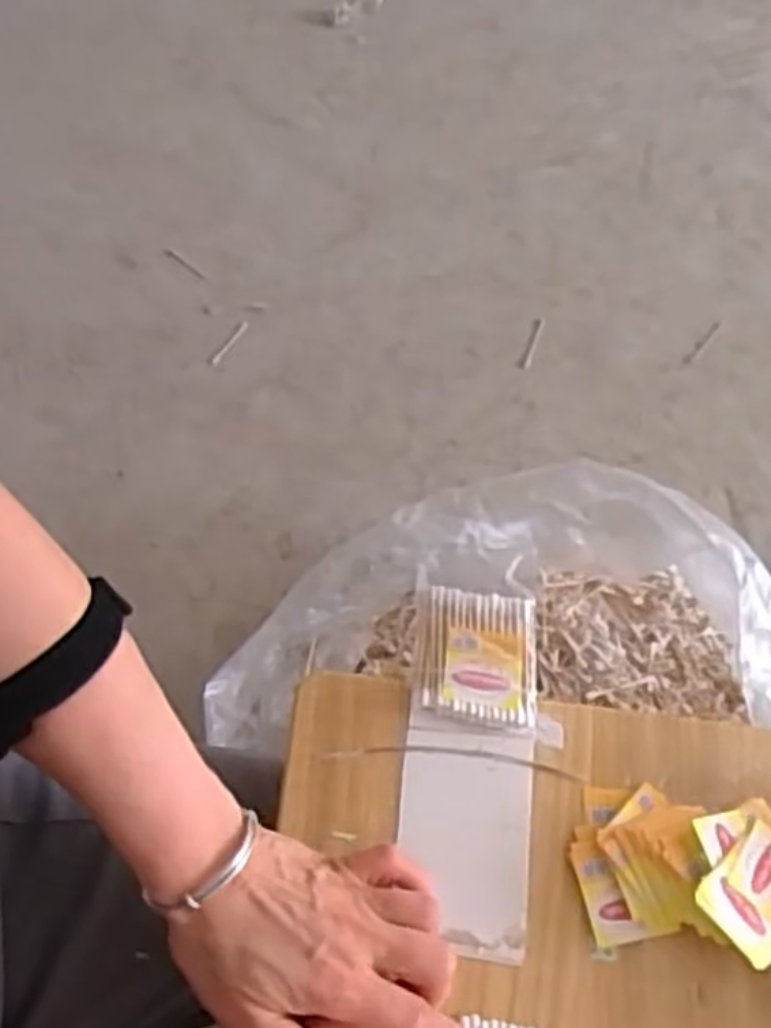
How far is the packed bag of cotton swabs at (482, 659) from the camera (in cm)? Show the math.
Opposite edges: (478, 592), (478, 726)
Real span ≈ 6.7 cm
Span in pixels = 726 − 592 = 134 px
Focal length ≈ 1000 px
Depth = focal length × real span ÷ span in pixels = 1000 × 6.7 ÷ 134 = 50.0 cm
